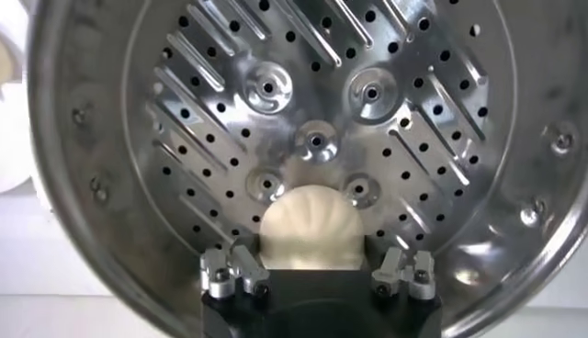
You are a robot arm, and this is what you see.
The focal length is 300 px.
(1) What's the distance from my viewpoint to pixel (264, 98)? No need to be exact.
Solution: 0.21 meters
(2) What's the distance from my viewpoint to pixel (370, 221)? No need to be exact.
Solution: 0.25 meters
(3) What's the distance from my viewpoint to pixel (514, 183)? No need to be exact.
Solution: 0.21 meters
